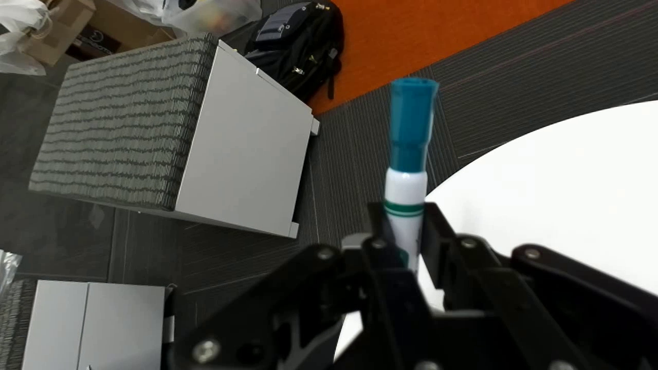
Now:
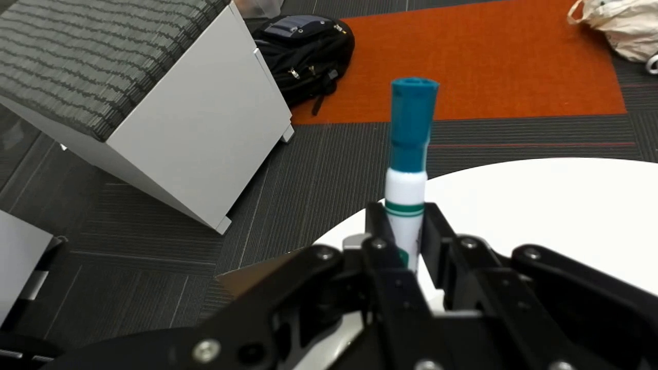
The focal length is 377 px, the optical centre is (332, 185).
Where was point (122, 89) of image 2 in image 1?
[167, 161]
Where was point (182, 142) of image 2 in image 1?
[231, 180]
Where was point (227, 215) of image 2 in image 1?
[293, 220]
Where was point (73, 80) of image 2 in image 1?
[128, 168]
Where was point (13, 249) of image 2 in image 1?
[142, 309]
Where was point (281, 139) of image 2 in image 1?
[311, 134]
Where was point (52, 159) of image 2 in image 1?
[134, 222]
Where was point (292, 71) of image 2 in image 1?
[295, 69]
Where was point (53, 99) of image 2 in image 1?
[120, 191]
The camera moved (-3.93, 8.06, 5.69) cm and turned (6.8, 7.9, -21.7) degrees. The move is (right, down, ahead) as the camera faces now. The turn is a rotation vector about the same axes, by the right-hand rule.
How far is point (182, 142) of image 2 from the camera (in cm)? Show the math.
Match in image 1: (231, 180)
Lens distortion: small
Without the rotation = (231, 180) rotated by (-6.8, -7.9, 21.7) degrees = (175, 176)
Parallax in y = 176 - 142 = 34 px
Pixels from centre = 176 - 185 = -9 px
Depth = (focal length * move down - pixels from centre * move ahead) / parallax = (377 * 8.06 - (-9) * 5.69) / 34 = (3038.62 - (-51.21)) / 34 = 3089.83 / 34 = 90.9 cm
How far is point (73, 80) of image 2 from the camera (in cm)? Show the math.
Match in image 1: (128, 168)
Lens distortion: small
Without the rotation = (128, 168) rotated by (-6.8, -7.9, 21.7) degrees = (73, 122)
Parallax in y = 122 - 80 = 42 px
Pixels from centre = 122 - 185 = -63 px
Depth = (focal length * move down - pixels from centre * move ahead) / parallax = (377 * 8.06 - (-63) * 5.69) / 42 = (3038.62 - (-358.47)) / 42 = 3397.09 / 42 = 80.9 cm
